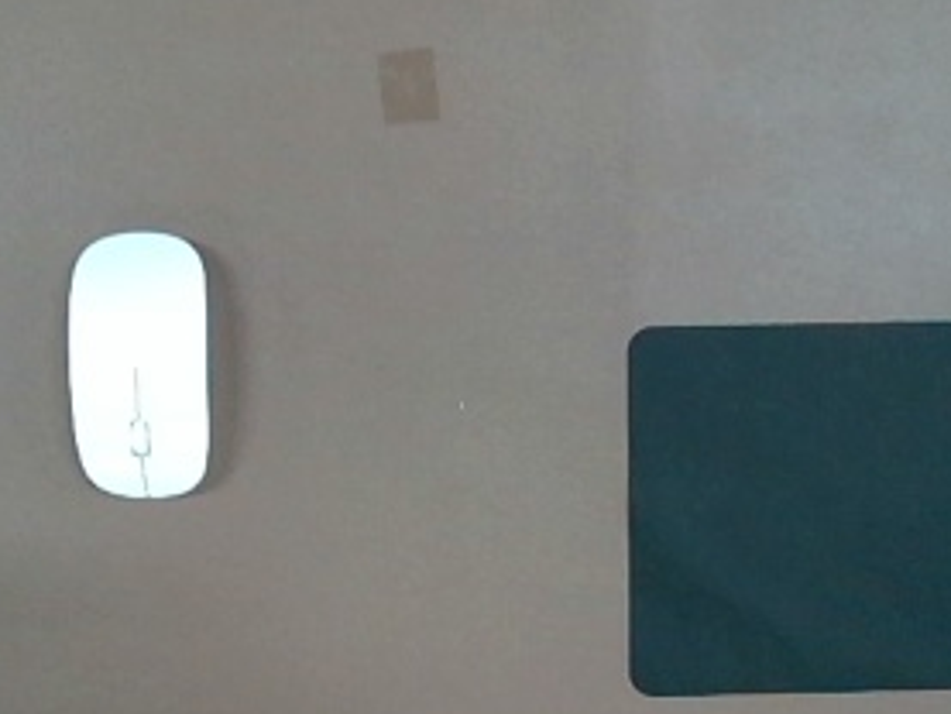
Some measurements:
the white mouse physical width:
59 mm.
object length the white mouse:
113 mm.
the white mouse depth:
564 mm.
